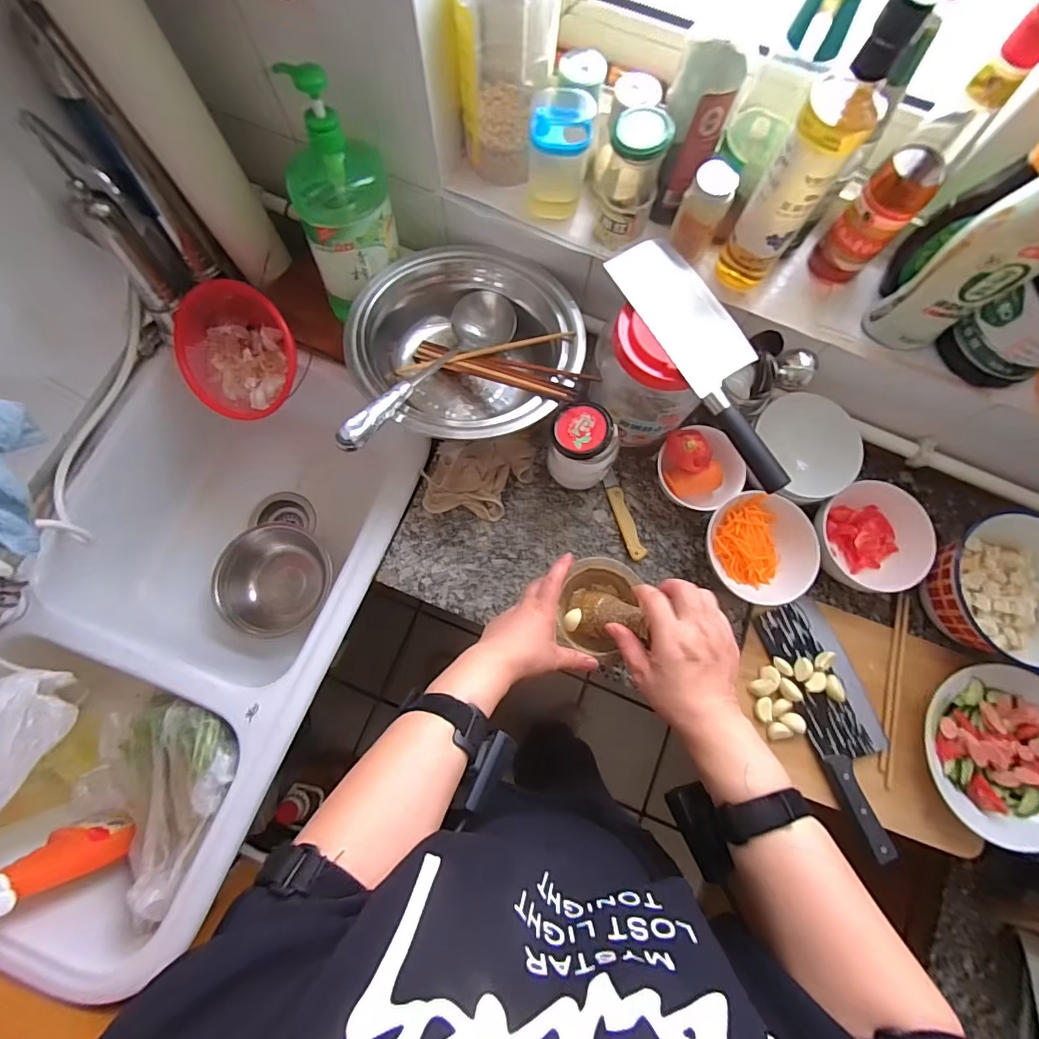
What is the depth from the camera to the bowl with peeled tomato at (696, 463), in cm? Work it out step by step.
Opposite edges: (656, 468), (746, 468)
Real size parallel to the image plane ≈ 11.6 cm
Size in pixels = 746 − 656 = 90 px
Focal length ≈ 490 px
Depth = focal length × real size ÷ size in pixels = 490 × 11.6 ÷ 90 = 63.2 cm
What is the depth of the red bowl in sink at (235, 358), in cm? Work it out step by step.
Opposite edges: (233, 279), (233, 419)
Real size parallel to the image plane ≈ 19.3 cm
Size in pixels = 419 − 279 = 140 px
Depth = focal length × real size ÷ size in pixels = 490 × 19.3 ÷ 140 = 67.5 cm
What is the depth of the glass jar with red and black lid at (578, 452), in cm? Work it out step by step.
Opposite edges: (581, 403), (581, 491)
Real size parallel to the image plane ≈ 11.0 cm
Size in pixels = 491 − 403 = 88 px
Depth = focal length × real size ÷ size in pixels = 490 × 11.0 ÷ 88 = 61.2 cm
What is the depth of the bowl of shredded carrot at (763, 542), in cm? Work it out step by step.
Opposite edges: (762, 491), (762, 607)
Real size parallel to the image plane ≈ 14.4 cm
Size in pixels = 607 − 491 = 116 px
Depth = focal length × real size ÷ size in pixels = 490 × 14.4 ÷ 116 = 60.8 cm
